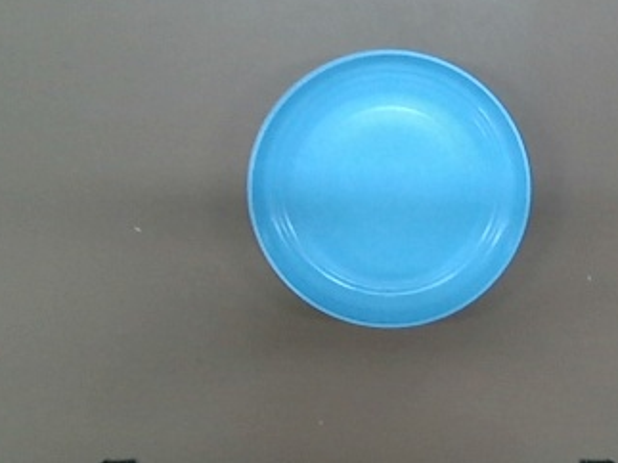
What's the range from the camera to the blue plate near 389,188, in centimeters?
approx. 53.8 centimeters
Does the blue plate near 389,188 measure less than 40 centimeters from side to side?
yes
